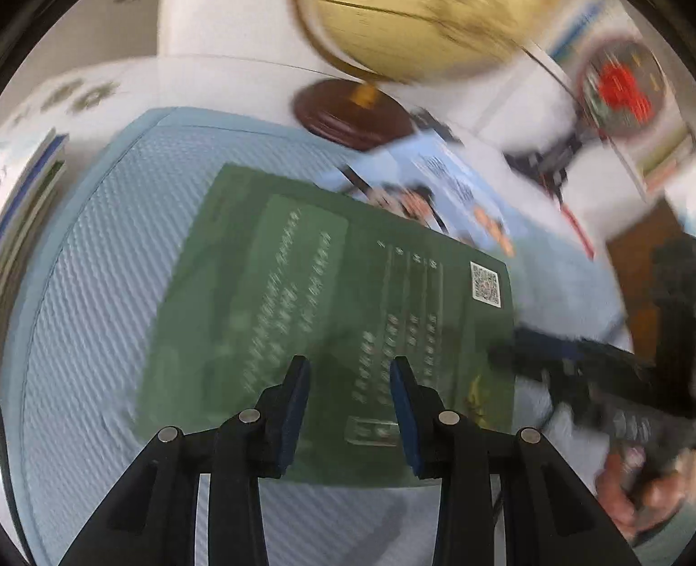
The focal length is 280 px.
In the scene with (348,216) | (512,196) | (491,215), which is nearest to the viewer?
(348,216)

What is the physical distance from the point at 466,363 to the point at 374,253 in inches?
3.55

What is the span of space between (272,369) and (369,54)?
8.12 inches

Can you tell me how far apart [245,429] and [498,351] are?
0.17 meters

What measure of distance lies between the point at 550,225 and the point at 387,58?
1.107ft

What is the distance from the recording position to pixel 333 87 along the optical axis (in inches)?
9.62

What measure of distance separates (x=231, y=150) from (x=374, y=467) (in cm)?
22.3

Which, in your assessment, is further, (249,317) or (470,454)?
(249,317)

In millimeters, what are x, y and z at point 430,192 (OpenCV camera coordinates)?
(69, -76, 218)

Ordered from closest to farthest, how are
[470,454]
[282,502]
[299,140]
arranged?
[470,454]
[282,502]
[299,140]

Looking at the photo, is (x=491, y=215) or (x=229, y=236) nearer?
(x=229, y=236)

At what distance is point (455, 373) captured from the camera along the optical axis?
15.5cm

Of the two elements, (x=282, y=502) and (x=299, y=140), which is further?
(x=299, y=140)

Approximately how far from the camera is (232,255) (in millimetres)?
135

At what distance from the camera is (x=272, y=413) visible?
0.08 metres

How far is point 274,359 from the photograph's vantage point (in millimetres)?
124

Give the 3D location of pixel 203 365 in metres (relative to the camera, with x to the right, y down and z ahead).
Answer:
(-0.067, 0.037, 0.112)

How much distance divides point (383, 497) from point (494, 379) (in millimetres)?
108

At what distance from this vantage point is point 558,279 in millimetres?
261

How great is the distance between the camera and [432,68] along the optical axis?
0.14 m

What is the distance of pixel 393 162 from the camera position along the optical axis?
216mm

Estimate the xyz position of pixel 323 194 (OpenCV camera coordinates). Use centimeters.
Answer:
(-1.5, -5.5, 16.7)

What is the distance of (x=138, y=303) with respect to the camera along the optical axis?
116 millimetres
